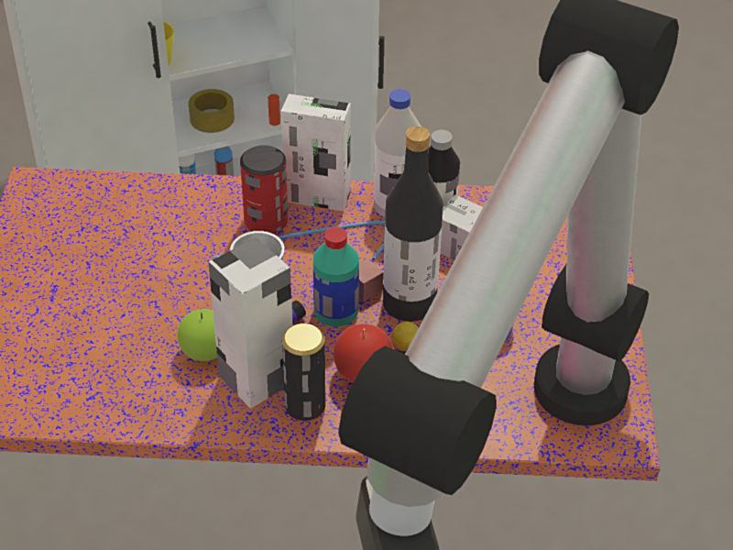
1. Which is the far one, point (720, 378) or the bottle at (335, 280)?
point (720, 378)
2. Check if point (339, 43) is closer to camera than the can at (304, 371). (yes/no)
no
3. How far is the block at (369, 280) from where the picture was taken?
6.2ft
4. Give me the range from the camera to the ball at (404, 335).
5.9ft
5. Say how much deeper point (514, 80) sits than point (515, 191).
8.1ft
